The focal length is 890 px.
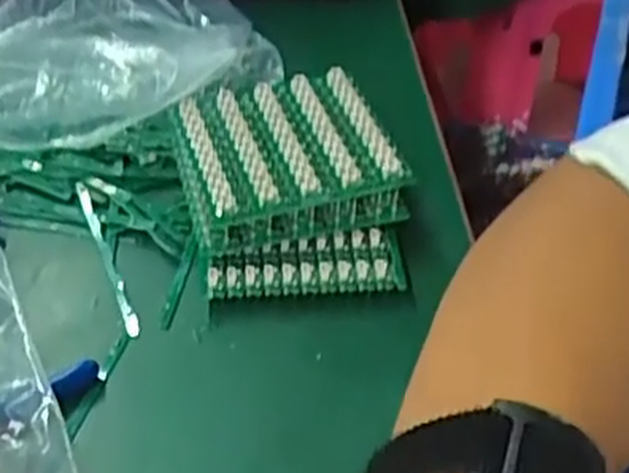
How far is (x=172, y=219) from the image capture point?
1.261ft

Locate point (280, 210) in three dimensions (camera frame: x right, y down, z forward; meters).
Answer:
(-0.014, -0.011, 0.363)

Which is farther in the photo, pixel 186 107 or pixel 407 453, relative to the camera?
pixel 186 107

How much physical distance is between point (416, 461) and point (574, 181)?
5.01 inches

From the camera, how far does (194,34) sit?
427mm

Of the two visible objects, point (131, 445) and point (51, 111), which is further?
point (51, 111)

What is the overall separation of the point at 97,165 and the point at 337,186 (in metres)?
0.119

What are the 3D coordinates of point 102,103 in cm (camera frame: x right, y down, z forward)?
(-10.3, -6.5, 42.4)

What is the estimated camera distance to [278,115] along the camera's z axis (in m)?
0.398

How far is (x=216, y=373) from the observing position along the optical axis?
1.120ft

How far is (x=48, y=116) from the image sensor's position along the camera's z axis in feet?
1.412

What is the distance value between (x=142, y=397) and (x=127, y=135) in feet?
0.476

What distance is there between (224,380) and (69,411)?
0.060m

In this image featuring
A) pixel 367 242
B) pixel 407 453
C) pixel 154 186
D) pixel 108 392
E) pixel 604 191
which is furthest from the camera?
pixel 154 186

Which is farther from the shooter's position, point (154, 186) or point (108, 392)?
point (154, 186)

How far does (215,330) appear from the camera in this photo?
1.158 ft

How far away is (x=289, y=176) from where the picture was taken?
0.376 m

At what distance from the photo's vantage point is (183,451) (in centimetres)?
32.2

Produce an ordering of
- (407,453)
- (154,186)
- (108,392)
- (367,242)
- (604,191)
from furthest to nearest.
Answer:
1. (154,186)
2. (367,242)
3. (108,392)
4. (604,191)
5. (407,453)

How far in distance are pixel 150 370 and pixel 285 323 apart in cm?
5.7

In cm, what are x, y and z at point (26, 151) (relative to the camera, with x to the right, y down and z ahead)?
(-13.6, -4.0, 40.9)

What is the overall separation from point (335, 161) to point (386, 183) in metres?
0.024

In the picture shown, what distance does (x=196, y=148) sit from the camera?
38.5 centimetres
